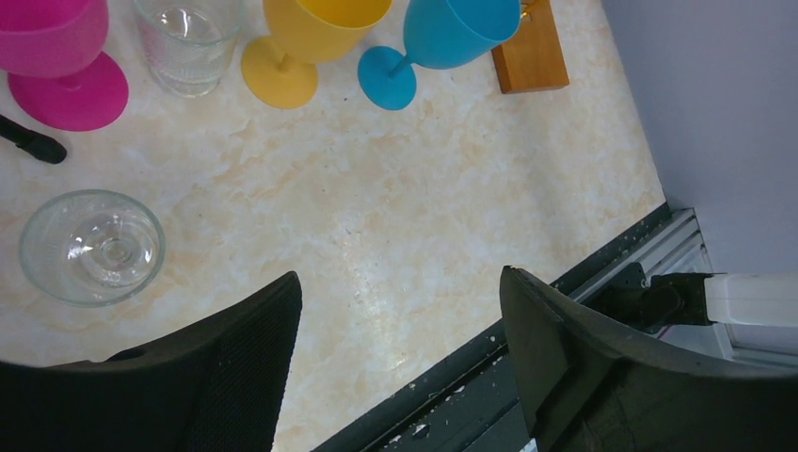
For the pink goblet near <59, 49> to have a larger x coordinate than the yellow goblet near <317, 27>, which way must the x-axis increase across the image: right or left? Left.
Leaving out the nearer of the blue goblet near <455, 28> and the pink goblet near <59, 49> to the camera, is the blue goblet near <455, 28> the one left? Yes.
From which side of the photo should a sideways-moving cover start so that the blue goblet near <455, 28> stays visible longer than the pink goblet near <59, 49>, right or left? Left.
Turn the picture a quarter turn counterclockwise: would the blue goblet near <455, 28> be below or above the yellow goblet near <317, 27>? Above.
